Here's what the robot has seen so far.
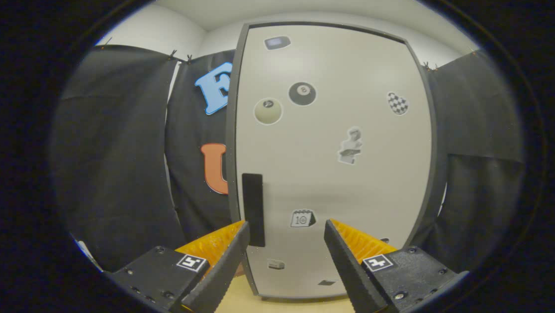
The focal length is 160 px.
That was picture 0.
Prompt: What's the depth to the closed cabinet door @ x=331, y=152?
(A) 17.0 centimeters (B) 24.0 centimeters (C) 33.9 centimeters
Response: (B)

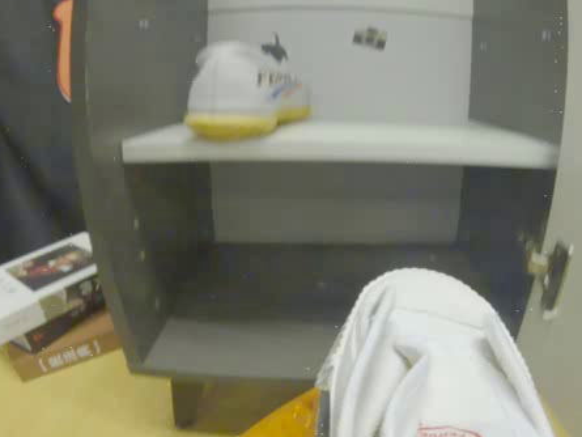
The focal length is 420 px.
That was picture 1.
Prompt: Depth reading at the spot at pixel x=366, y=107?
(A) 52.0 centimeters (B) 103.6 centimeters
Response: (A)

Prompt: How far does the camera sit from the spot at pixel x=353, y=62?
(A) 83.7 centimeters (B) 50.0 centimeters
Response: (B)

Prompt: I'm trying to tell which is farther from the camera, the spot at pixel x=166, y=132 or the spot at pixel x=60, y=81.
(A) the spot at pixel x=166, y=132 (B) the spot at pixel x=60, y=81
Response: (B)

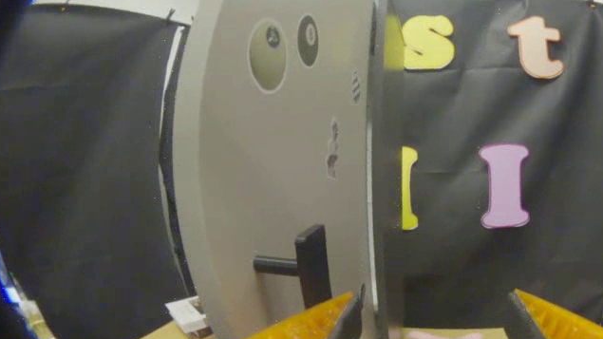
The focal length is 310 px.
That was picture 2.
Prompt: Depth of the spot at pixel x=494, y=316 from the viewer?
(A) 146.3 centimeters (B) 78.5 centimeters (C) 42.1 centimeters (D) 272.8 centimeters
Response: (B)

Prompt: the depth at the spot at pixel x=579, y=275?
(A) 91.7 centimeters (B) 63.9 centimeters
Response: (B)

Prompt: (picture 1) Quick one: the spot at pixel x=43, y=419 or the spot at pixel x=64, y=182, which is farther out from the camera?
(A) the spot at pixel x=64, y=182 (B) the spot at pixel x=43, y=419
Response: (A)

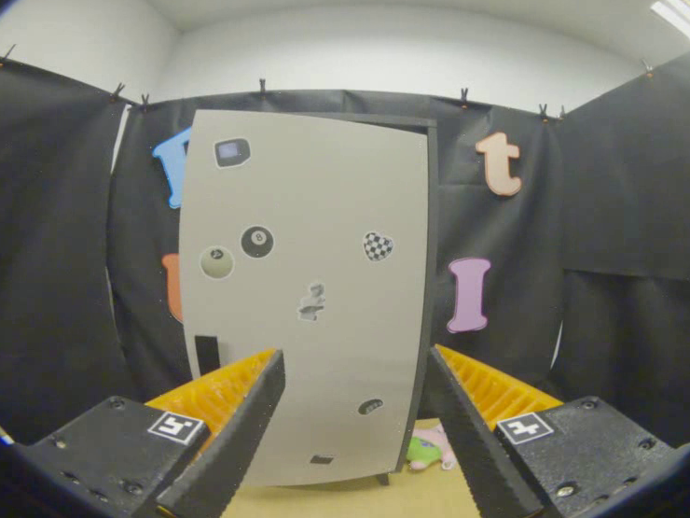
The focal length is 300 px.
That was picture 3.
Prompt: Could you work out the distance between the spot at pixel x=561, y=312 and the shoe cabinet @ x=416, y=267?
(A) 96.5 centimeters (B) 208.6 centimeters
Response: (A)

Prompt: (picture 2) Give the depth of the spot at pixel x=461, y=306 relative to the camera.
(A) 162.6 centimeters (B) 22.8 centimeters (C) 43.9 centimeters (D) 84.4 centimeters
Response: (D)

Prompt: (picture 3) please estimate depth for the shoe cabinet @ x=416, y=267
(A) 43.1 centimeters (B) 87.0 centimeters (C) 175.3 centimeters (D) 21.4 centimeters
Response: (A)

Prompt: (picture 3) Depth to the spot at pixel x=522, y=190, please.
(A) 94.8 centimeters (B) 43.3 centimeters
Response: (A)

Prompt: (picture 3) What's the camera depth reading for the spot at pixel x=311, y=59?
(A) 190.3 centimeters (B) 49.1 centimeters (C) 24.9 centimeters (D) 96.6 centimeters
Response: (D)

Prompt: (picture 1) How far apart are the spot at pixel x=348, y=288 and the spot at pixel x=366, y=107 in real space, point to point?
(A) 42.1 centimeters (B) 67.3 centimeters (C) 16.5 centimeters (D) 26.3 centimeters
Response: (D)

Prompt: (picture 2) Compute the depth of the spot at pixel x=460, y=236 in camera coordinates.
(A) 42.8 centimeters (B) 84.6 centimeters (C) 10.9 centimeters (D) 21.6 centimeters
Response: (B)

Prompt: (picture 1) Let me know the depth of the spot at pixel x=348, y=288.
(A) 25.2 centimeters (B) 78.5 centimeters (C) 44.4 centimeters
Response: (C)

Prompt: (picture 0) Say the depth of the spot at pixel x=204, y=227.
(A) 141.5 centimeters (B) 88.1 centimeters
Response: (B)

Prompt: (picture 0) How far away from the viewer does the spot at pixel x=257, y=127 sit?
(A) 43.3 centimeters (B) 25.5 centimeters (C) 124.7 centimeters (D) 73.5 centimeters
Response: (B)

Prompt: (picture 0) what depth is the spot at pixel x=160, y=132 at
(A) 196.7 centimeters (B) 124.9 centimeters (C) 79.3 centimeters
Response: (C)

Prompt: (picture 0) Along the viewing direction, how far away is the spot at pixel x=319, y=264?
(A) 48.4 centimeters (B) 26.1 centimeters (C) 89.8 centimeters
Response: (B)

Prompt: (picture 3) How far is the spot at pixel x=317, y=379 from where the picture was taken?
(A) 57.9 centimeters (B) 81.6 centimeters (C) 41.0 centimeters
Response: (C)

